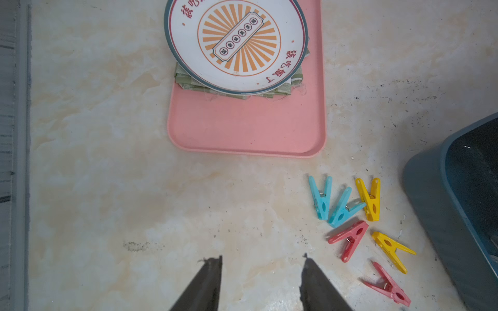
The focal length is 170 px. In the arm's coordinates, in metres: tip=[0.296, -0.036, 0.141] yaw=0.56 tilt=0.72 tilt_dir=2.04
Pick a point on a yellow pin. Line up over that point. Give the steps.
Yellow pin: at (388, 244)
Going straight down, the gripper lands at: (247, 233)
Error right in the picture: about 0.182 m
Error up in the picture: about -0.016 m
Picture right, in the arm's axes = (cos(yaw), sin(yaw)) = (cos(0.56), sin(0.56)) = (0.847, 0.531)
Picture up, in the arm's axes = (-sin(yaw), cos(yaw)) = (-0.531, 0.847)
Move = error right * picture right + error up * picture up = 0.182 * (0.847, 0.531) + (-0.016) * (-0.531, 0.847) = (0.163, 0.083) m
Goal = tip + move = (0.296, -0.036) + (0.163, 0.083) = (0.459, 0.047) m
Distance to move = sqrt(0.163^2 + 0.083^2) = 0.183 m
Already lined up (within 0.02 m)? 0.183 >= 0.02, so no
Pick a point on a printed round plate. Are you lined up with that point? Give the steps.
Printed round plate: at (237, 43)
Going straight down, the gripper lands at: (247, 233)
Error right in the picture: about -0.016 m
Error up in the picture: about 0.248 m
Picture right, in the arm's axes = (cos(yaw), sin(yaw)) = (cos(0.56), sin(0.56)) = (0.847, 0.531)
Picture up, in the arm's axes = (-sin(yaw), cos(yaw)) = (-0.531, 0.847)
Move = error right * picture right + error up * picture up = -0.016 * (0.847, 0.531) + 0.248 * (-0.531, 0.847) = (-0.145, 0.202) m
Goal = tip + move = (0.296, -0.036) + (-0.145, 0.202) = (0.151, 0.166) m
Distance to move = sqrt((-0.145)^2 + 0.202^2) = 0.249 m
Lined up (within 0.02 m)? 0.249 >= 0.02, so no
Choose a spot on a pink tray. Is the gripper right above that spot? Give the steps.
Pink tray: at (279, 126)
Going straight down, the gripper lands at: (247, 233)
Error right in the picture: about 0.045 m
Error up in the picture: about 0.134 m
Picture right, in the arm's axes = (cos(yaw), sin(yaw)) = (cos(0.56), sin(0.56)) = (0.847, 0.531)
Picture up, in the arm's axes = (-sin(yaw), cos(yaw)) = (-0.531, 0.847)
Move = error right * picture right + error up * picture up = 0.045 * (0.847, 0.531) + 0.134 * (-0.531, 0.847) = (-0.033, 0.137) m
Goal = tip + move = (0.296, -0.036) + (-0.033, 0.137) = (0.263, 0.101) m
Distance to move = sqrt((-0.033)^2 + 0.137^2) = 0.141 m
Lined up (within 0.02 m)? 0.141 >= 0.02, so no
